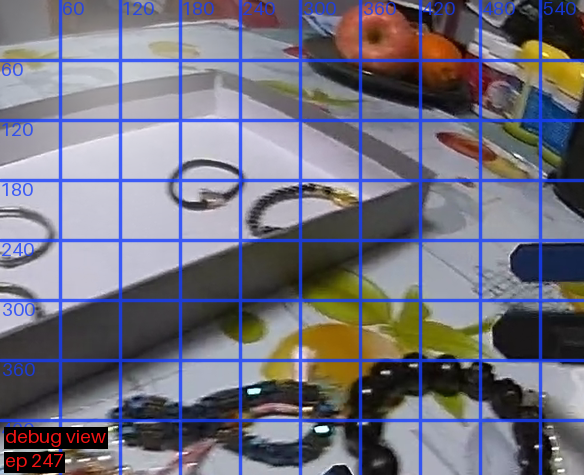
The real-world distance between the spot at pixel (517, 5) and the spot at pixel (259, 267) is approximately 0.600m.
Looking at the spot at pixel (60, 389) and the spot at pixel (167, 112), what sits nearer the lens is the spot at pixel (60, 389).
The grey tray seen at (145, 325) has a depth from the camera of 0.187m.
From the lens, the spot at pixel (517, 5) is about 0.621m away.
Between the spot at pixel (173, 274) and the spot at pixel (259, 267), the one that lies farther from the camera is the spot at pixel (259, 267).
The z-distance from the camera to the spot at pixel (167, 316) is 0.193m.
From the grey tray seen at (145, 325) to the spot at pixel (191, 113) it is 0.249m.
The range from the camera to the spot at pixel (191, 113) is 0.402m.
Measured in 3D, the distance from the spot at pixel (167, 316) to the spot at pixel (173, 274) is 0.020m.
